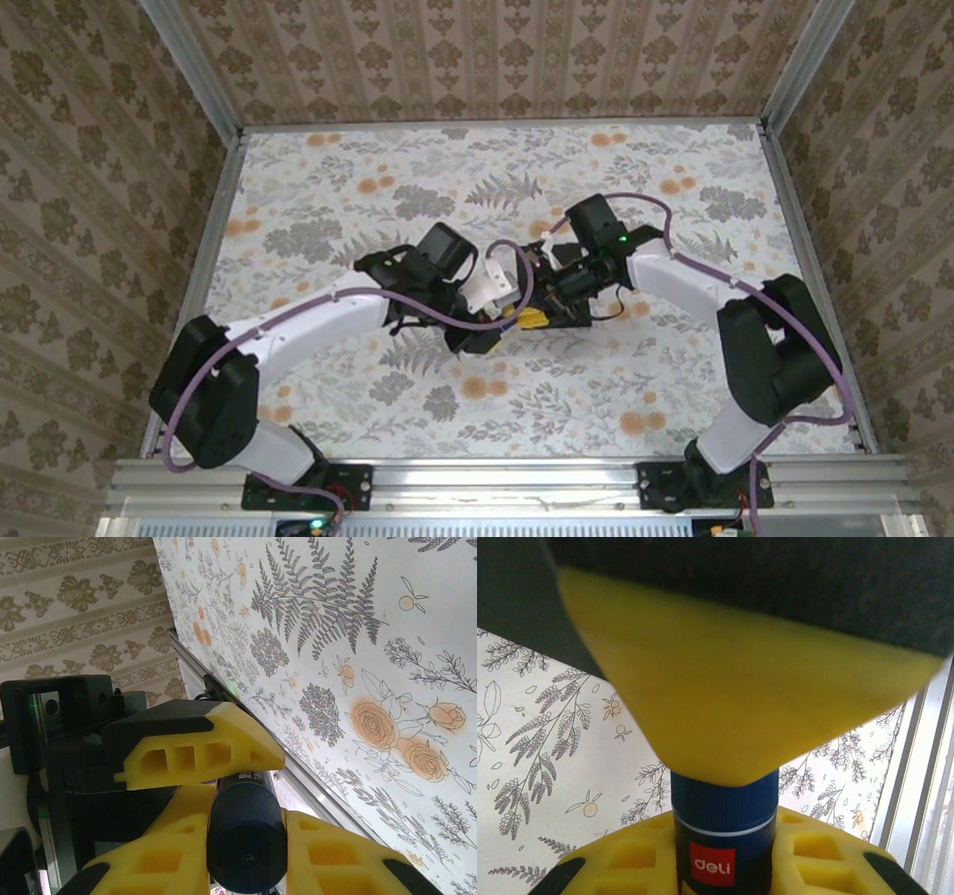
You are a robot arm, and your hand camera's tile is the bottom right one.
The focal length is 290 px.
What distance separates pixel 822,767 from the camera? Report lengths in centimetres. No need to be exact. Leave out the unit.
22

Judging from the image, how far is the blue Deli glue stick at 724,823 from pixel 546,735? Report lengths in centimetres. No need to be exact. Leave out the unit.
16

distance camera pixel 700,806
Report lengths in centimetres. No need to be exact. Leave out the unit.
6

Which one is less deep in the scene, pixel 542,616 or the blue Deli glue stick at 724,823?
blue Deli glue stick at 724,823

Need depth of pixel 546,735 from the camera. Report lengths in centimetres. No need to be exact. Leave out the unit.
17

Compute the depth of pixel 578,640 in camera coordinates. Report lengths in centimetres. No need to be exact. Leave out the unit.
18

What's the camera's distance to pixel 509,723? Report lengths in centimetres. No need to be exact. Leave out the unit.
17

